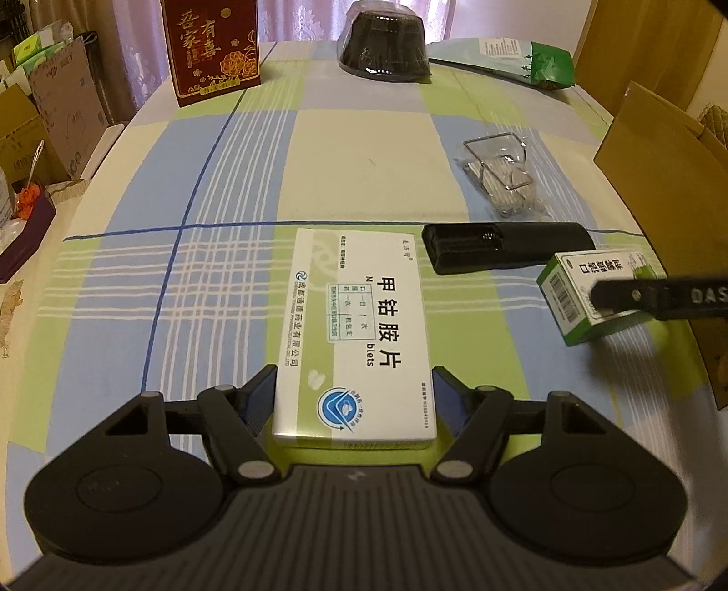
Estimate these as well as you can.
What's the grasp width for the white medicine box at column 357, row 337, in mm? 66
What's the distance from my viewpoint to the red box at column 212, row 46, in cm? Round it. 28
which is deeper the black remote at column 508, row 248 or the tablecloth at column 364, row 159 tablecloth
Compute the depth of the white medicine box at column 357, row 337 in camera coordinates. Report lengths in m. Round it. 0.15
